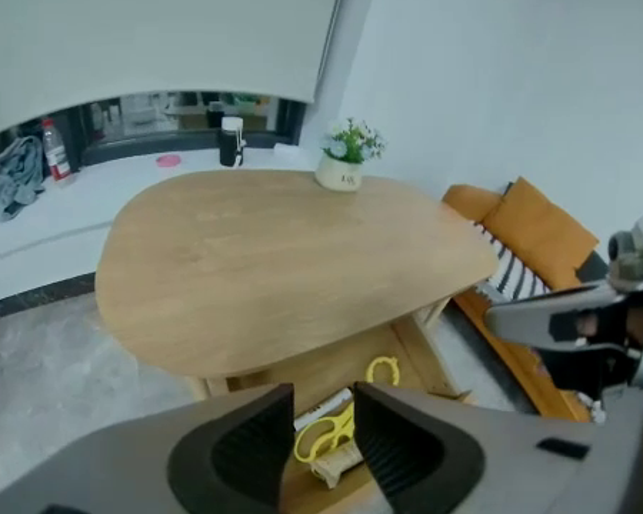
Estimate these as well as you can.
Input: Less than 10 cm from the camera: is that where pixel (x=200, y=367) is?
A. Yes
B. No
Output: B
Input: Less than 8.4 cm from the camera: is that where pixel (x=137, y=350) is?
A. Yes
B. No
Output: B
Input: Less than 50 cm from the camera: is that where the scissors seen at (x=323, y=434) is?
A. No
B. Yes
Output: B
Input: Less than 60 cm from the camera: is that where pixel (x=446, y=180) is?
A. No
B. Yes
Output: A
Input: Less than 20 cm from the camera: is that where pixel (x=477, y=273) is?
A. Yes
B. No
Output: B
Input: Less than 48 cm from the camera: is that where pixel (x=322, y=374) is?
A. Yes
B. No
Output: A
